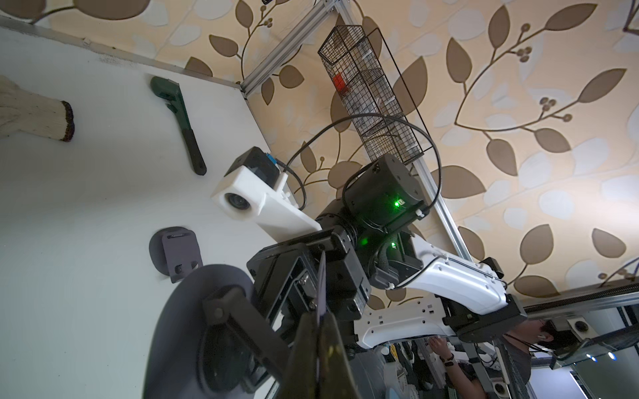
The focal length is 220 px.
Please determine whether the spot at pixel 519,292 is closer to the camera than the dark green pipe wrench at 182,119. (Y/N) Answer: N
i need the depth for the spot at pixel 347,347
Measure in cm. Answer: Roughly 52.2 cm
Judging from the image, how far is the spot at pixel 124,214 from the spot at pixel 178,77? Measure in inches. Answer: Roughly 15.1 in
